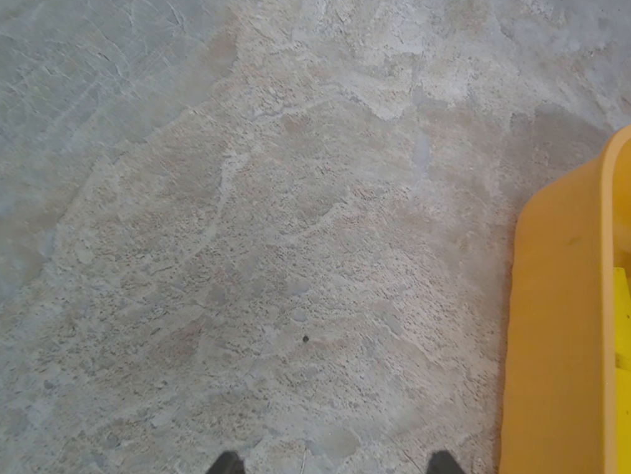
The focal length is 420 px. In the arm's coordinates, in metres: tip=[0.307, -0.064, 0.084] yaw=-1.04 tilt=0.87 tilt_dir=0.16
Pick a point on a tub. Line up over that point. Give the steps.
Tub: at (557, 354)
Where the gripper would land: (262, 429)
Error right in the image ≈ 0.114 m
Error up in the image ≈ 0.026 m
Image right, in the arm's axes = (cos(yaw), sin(yaw)) = (cos(-1.04), sin(-1.04)) = (0.506, -0.862)
Image up, in the arm's axes = (-sin(yaw), cos(yaw)) = (0.862, 0.506)
Move = error right × image right + error up × image up = 0.114 × (0.506, -0.862) + 0.026 × (0.862, 0.506) = (0.080, -0.085) m
Target = tip + move = (0.307, -0.064) + (0.080, -0.085) = (0.387, -0.149) m
Distance to move = √(0.080² + (-0.085)²) = 0.117 m
Lined up before the move (within 0.02 m)? 0.117 ≥ 0.02, so no
